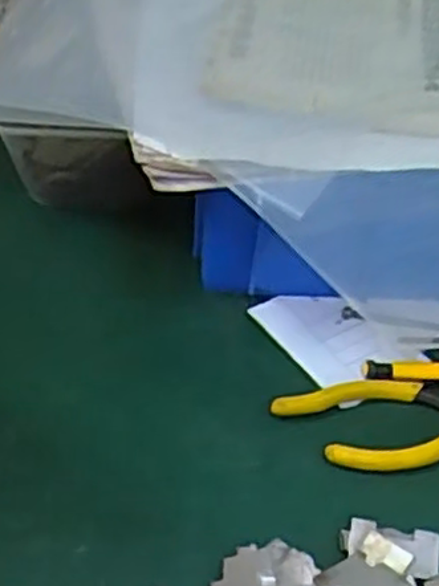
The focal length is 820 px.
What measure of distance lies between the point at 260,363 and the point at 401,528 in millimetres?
103

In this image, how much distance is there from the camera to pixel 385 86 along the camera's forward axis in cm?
37.8

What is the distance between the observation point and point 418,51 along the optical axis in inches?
15.51

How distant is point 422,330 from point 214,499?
14.1 cm

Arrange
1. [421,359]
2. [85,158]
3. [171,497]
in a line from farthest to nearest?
[85,158] > [421,359] > [171,497]

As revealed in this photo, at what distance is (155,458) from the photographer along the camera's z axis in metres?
0.349

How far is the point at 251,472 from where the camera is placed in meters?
0.346

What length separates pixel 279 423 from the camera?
0.366 m

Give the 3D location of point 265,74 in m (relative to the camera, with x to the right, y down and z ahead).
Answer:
(0.020, -0.096, 0.390)

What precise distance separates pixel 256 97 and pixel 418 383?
14.6 cm

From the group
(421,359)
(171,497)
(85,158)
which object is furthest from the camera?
(85,158)

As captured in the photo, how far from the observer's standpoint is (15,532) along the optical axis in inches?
12.57

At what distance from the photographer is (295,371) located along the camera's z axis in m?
0.391

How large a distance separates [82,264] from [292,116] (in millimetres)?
146

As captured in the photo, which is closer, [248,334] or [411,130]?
[411,130]

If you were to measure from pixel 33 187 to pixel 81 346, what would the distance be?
0.338 ft

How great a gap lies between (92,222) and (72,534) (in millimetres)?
197

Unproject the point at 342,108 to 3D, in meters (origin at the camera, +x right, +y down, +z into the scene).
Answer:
(0.051, -0.077, 0.373)

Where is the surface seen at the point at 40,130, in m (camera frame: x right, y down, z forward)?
(-0.088, -0.078, 0.410)

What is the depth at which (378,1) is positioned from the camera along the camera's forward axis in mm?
423

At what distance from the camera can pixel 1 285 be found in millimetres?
440

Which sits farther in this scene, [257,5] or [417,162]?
[257,5]
